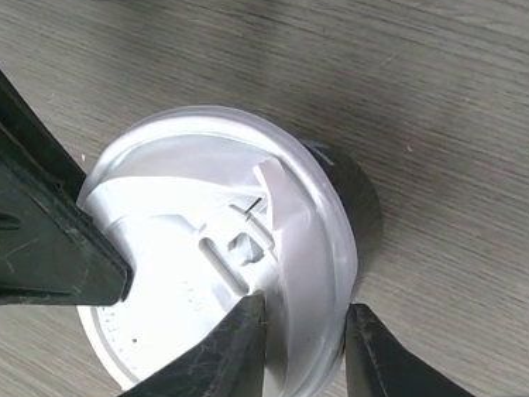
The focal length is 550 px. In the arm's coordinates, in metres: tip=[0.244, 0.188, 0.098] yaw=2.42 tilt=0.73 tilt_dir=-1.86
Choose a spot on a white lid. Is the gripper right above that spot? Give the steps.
White lid: at (219, 209)
Spot straight below the gripper: (303, 317)
Error right in the picture ≈ -0.015 m
Error up in the picture ≈ 0.031 m
Picture right, in the arm's axes = (cos(yaw), sin(yaw)) = (cos(2.42), sin(2.42)) = (-0.751, 0.661)
Picture up, in the arm's axes = (-sin(yaw), cos(yaw)) = (-0.661, -0.751)
Move = error right × picture right + error up × picture up = -0.015 × (-0.751, 0.661) + 0.031 × (-0.661, -0.751) = (-0.009, -0.033) m
Goal = tip + move = (0.244, 0.188) + (-0.009, -0.033) = (0.235, 0.155) m
Length of the move = √((-0.009)² + (-0.033)²) = 0.034 m
Lined up (within 0.02 m)? 0.034 ≥ 0.02, so no
